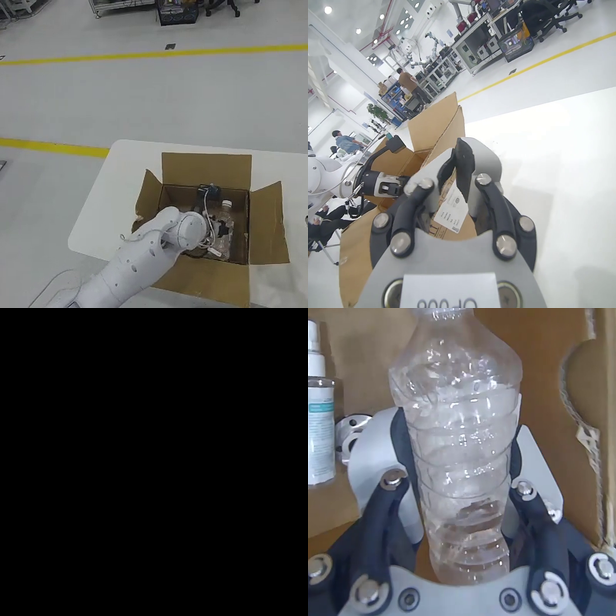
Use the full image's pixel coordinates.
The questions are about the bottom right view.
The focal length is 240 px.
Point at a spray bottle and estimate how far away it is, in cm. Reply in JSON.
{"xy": [308, 415], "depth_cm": 18.8}
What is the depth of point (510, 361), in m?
0.10
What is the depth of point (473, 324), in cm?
10.4
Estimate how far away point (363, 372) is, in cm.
23.0
